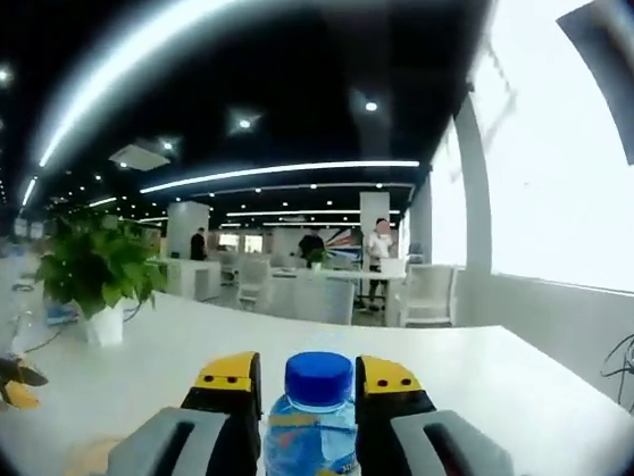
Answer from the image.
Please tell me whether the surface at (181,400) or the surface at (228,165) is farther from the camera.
The surface at (228,165).
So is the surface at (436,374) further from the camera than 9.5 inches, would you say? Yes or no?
Yes.
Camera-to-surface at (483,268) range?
67.4 inches.
